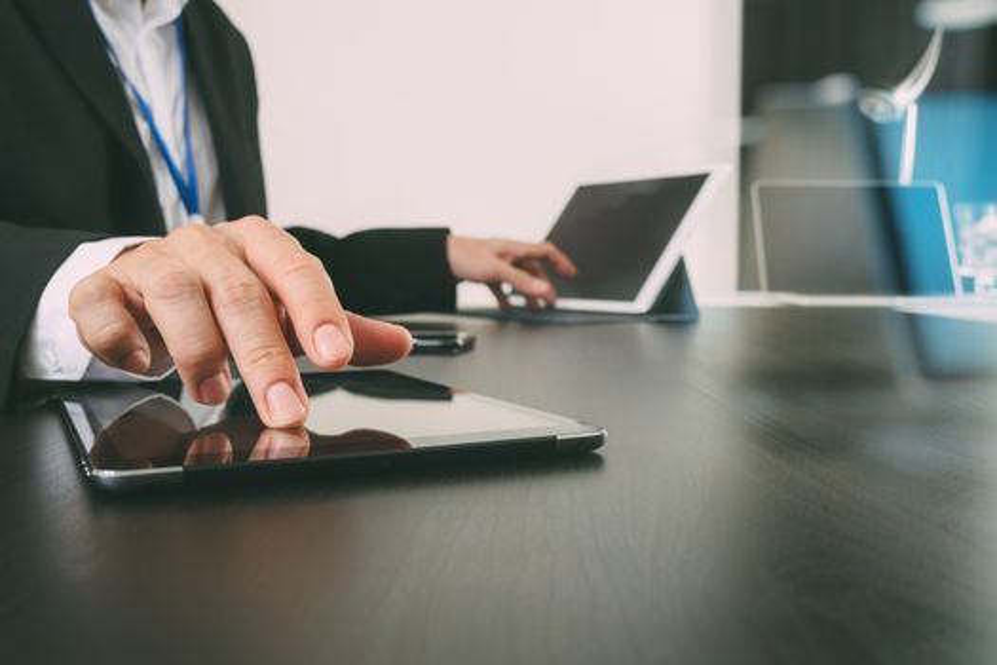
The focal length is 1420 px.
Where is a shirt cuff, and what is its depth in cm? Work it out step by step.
Location: (56, 322)
Edges: (40, 379), (99, 240)
Apparent size = √((99 - 40)² + (379 - 240)²) = 151 px
Physical size ≈ 7.5 cm
Distance = focal length · physical size / apparent size = 1420 · 7.5 / 151 = 70.5 cm
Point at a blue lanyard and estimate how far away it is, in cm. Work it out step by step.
Location: (158, 135)
Edges: (105, 37), (194, 215)
Apparent size = √((194 - 105)² + (215 - 37)²) = 199 px
Physical size ≈ 16.0 cm
Distance = focal length · physical size / apparent size = 1420 · 16.0 / 199 = 114.2 cm
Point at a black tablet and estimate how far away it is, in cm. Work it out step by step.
Location: (325, 439)
Edges: (75, 436), (599, 428)
Apparent size = √((599 - 75)² + (436 - 428)²) = 524 px
Physical size ≈ 20.6 cm
Distance = focal length · physical size / apparent size = 1420 · 20.6 / 524 = 55.8 cm
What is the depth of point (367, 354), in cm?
59.9
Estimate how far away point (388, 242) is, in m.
1.116
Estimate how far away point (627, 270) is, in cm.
108.9
